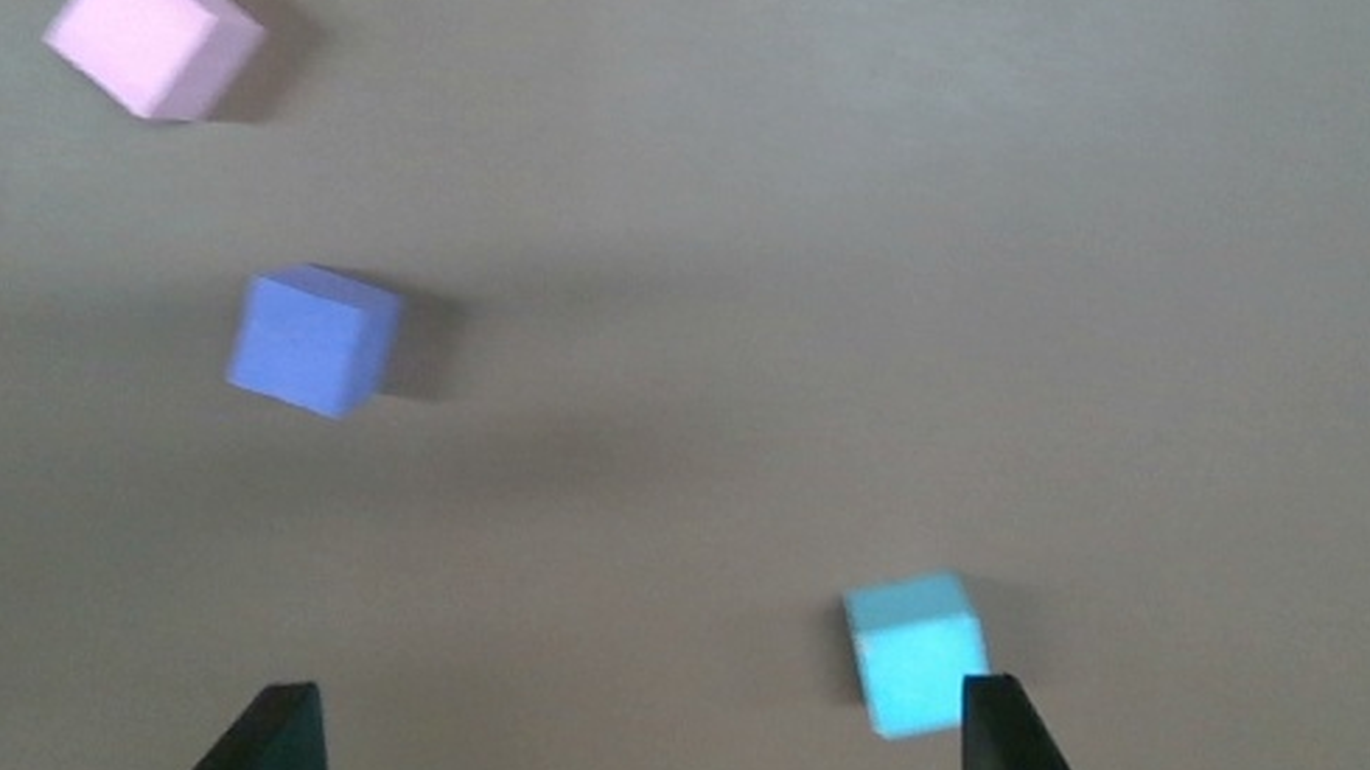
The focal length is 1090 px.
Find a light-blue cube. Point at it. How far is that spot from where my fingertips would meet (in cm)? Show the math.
Where the fingertips would meet: pixel (647, 692), depth ≈ 16.4 cm
Light-blue cube: pixel (914, 628), depth ≈ 57.3 cm
Forward = object depth - fingertip depth = 57.3 - 16.4 = 40.9 cm
Right of the fingertips ≈ 11.5 cm
Down from the fingertips ≈ 11.5 cm
Straight-line distance = √(forward² + right² + down²) = √(40.9² + 11.5² + 11.5²) = 44.0 cm
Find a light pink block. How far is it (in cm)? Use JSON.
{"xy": [147, 26], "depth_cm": 52.9}
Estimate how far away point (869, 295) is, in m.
0.596
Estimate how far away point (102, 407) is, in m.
0.618
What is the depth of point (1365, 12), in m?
0.565
